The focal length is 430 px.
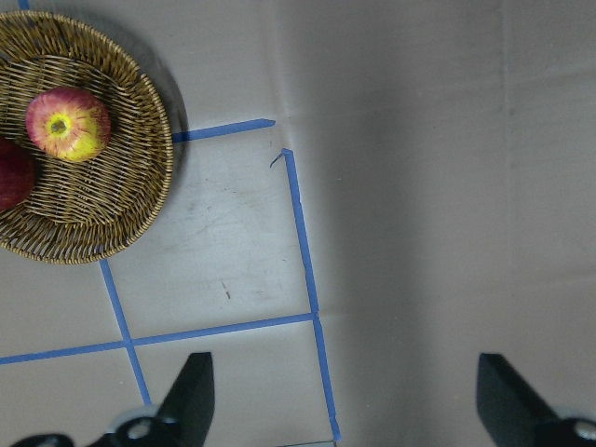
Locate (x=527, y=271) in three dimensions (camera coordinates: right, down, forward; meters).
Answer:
(0.267, 0.058, 0.510)

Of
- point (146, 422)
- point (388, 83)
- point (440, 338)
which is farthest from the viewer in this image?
point (440, 338)

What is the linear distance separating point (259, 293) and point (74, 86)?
11.88 inches

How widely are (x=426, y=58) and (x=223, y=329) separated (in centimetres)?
38.7

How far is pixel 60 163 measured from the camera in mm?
471

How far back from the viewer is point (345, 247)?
0.502 metres

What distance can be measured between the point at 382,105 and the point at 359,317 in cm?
25.0

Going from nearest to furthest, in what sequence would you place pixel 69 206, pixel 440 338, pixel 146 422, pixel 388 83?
pixel 146 422 → pixel 388 83 → pixel 69 206 → pixel 440 338

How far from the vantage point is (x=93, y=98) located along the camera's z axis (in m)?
0.416

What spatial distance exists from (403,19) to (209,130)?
23.0 cm

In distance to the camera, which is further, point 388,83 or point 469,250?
point 469,250

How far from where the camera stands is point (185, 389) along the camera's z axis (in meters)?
0.122

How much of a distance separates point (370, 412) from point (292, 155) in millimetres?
351

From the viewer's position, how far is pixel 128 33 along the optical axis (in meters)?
0.438

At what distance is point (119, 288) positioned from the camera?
0.516 meters

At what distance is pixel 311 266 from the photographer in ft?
1.669

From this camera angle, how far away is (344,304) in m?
0.523

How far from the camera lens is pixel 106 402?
22.11 inches

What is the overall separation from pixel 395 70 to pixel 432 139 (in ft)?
0.274

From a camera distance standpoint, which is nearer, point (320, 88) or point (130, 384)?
point (320, 88)

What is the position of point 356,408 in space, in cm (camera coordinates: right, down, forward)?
(7.1, 24.4, 56.4)

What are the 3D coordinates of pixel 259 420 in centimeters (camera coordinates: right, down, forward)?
(-5.7, 26.2, 56.9)
